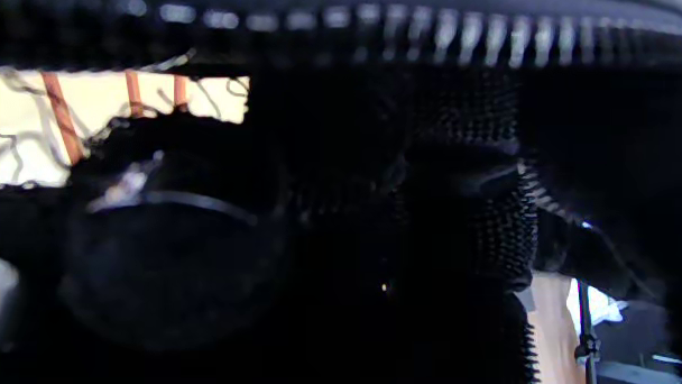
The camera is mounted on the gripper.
Tell me: the spot at pixel <500, 264> or the spot at pixel <16, 110>, which is nearer the camera?
Answer:
It's the spot at pixel <500, 264>.
Tell me the distance from the viewpoint to the spot at pixel <608, 211>.
Answer:
It's roughly 7.4 cm from the lens.
How far back from the lens is the spot at pixel <16, 108>?
Answer:
The depth is 44.4 cm.
Between the spot at pixel <16, 110> and the spot at pixel <680, 144>, what's the distance?
Answer:
I get 47.3 cm.
In this image, is the spot at pixel <670, 85> over 10 cm away from the camera? Answer yes or no.
Answer:
no
what depth is the spot at pixel <680, 144> at
Answer:
Somewhere near 7.0 cm.
How far off is the spot at pixel <608, 211> from the spot at pixel <500, 264>?
Answer:
Looks like 3.1 cm.
